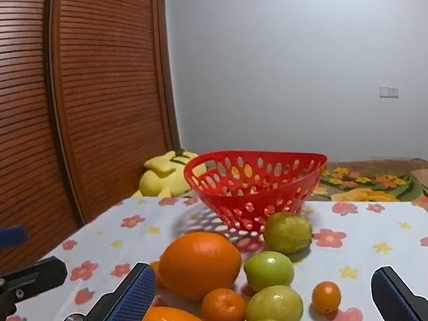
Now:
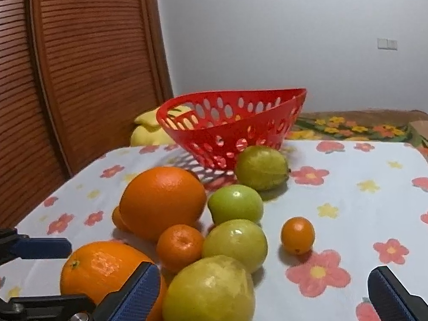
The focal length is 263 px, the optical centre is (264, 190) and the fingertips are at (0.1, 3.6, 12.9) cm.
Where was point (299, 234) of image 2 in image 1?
[329, 297]
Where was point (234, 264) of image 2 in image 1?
out of view
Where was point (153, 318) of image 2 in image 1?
out of view
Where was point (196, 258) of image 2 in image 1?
[241, 319]
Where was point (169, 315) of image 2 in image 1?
out of view
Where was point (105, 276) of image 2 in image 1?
out of view
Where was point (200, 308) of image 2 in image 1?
out of view
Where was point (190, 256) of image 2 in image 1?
[235, 317]
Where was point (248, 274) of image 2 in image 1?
out of view
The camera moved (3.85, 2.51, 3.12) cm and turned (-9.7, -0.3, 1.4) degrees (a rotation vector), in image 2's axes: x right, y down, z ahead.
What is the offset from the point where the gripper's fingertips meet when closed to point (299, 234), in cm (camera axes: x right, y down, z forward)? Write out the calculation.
In image 1: (329, 297)
Lens distortion: too large to triangulate
Estimated depth ≈ 22.7 cm
Right of the camera = (x − centre x) × depth / focal length = (299 − 264) × 22.7 / 263 = 3.0 cm
Down from the camera = (y − centre y) × depth / focal length = (234 − 190) × 22.7 / 263 = 3.8 cm
Offset = (right, down, depth) − fingertips = (3.0, 3.8, 22.7) − (0.1, 3.6, 12.9) = (2.9, 0.2, 9.8) cm
Between the fingers? no
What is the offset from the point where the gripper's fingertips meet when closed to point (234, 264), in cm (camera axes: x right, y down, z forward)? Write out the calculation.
In image 1: out of view, so can't triangulate
Estimated depth ≈ 16.7 cm
Right of the camera ≈ -2.0 cm
Down from the camera ≈ 4.9 cm
Offset = (right, down, depth) − fingertips = (-2.0, 4.9, 16.7) − (0.1, 3.6, 12.9) = (-2.1, 1.3, 3.8) cm
Between the fingers? no
